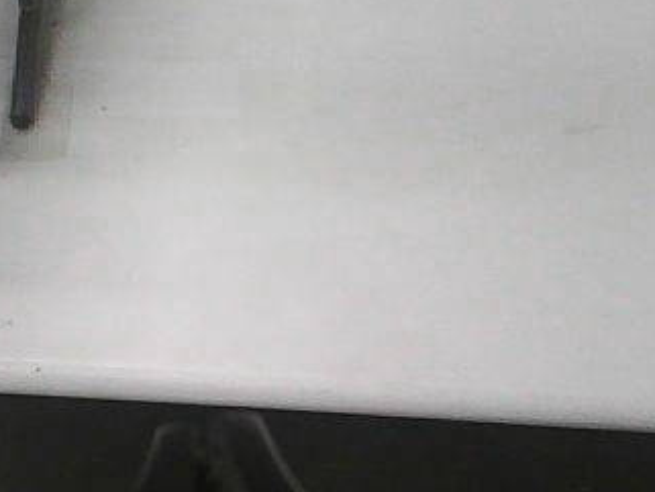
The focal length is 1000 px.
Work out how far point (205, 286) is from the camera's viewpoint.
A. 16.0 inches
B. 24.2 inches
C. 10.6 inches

A

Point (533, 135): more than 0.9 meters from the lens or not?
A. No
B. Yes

A

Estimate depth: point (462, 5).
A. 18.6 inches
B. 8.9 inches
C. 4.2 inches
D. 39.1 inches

A

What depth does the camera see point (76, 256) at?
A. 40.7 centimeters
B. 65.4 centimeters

A

